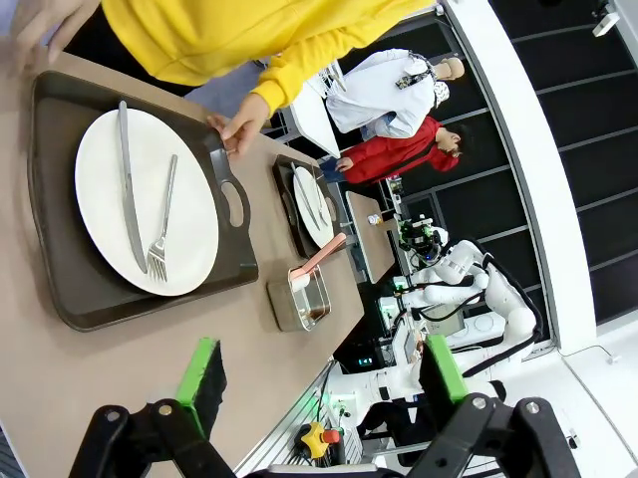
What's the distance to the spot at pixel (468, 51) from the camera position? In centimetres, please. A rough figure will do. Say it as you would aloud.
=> Three hundred sixty-two centimetres
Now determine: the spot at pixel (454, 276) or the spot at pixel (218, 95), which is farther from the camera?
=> The spot at pixel (218, 95)
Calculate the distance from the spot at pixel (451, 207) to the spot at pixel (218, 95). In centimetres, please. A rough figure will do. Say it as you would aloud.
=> Two hundred ninety-five centimetres
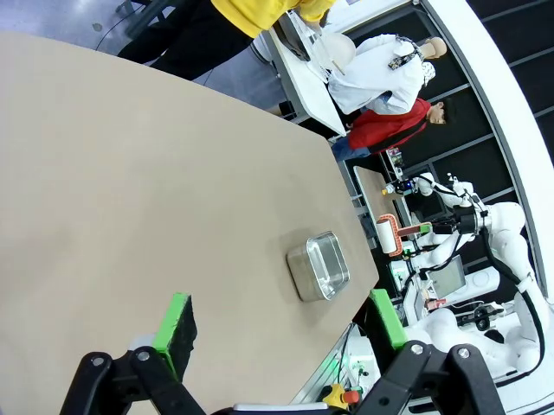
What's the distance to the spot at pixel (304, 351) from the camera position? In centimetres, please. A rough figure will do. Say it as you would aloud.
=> Fifty-four centimetres
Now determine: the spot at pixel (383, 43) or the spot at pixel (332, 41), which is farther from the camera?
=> The spot at pixel (383, 43)
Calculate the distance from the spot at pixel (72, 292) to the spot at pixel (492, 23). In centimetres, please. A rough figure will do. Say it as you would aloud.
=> Four hundred sixty-seven centimetres
